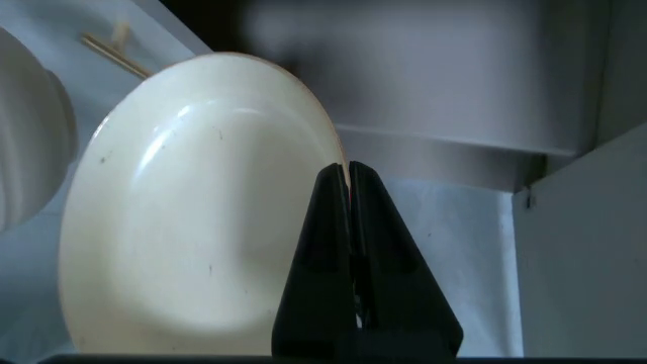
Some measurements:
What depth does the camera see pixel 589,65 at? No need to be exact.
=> The range from the camera to pixel 589,65 is 16 inches.
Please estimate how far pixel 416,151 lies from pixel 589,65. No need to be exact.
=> A straight line from pixel 416,151 to pixel 589,65 would be 13 inches long.
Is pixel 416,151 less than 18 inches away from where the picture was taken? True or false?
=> False.
